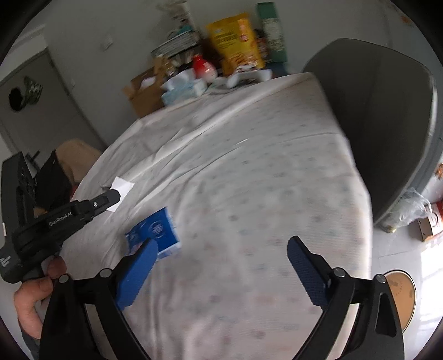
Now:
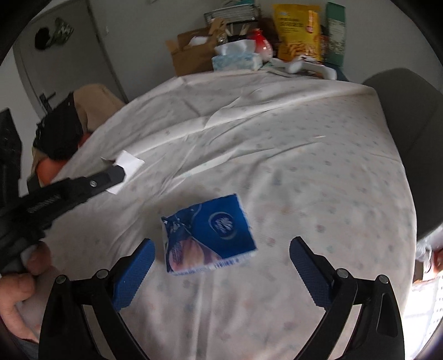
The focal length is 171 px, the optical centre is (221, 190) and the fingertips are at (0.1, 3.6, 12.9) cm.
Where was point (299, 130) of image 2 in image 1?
[225, 141]
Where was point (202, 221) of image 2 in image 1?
[145, 229]
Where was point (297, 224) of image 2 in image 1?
[214, 218]
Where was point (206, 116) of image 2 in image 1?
[155, 153]
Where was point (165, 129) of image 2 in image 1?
[127, 171]
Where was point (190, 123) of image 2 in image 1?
[143, 162]
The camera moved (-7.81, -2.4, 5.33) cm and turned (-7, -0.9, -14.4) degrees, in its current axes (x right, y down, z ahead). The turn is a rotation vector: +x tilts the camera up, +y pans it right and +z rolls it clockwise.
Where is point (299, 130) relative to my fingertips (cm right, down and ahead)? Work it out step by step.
In image 1: (225, 141)
Lens distortion: too large to triangulate
Depth ≈ 21.6 cm
Right of the camera ≈ 11.3 cm
Down from the camera ≈ -8.7 cm
Offset = (right, down, depth) - fingertips = (11.3, -8.7, 21.6) - (0.1, 3.6, 12.9) = (11.2, -12.3, 8.7) cm
Would the fingertips close on that exact spot? no
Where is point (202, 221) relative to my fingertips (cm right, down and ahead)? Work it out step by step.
In image 1: (145, 229)
Lens distortion: too large to triangulate
Depth ≈ 13.6 cm
Right of the camera = (x - centre x) · depth / focal length = (202 - 221) · 13.6 / 171 = -1.5 cm
Down from the camera = (y - centre y) · depth / focal length = (221 - 190) · 13.6 / 171 = 2.5 cm
Offset = (right, down, depth) - fingertips = (-1.5, 2.5, 13.6) - (0.1, 3.6, 12.9) = (-1.6, -1.1, 0.7) cm
Would the fingertips close on that exact spot? maybe
